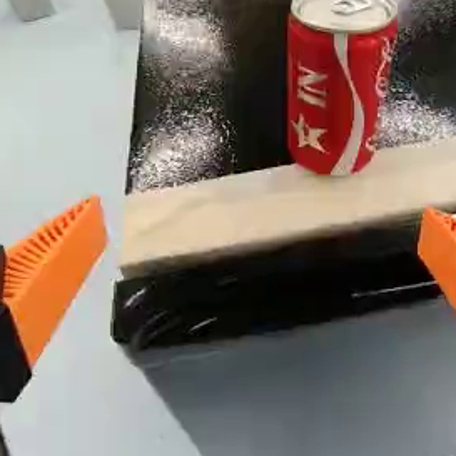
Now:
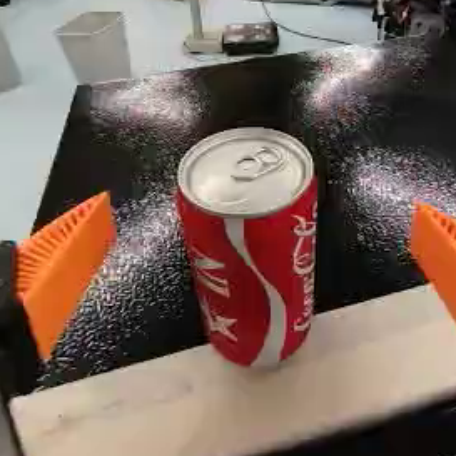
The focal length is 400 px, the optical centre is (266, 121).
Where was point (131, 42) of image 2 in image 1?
out of view
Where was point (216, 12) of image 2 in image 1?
out of view
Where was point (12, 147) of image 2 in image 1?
[51, 72]
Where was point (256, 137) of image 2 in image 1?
out of view
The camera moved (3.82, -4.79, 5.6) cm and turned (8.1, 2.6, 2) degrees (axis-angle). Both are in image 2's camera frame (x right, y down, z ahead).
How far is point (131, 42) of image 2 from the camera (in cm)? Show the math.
Match in image 1: out of view, so can't triangulate
Depth ~ 280.4 cm
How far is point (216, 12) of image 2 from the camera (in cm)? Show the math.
Match in image 1: out of view, so can't triangulate
Depth ~ 324.3 cm
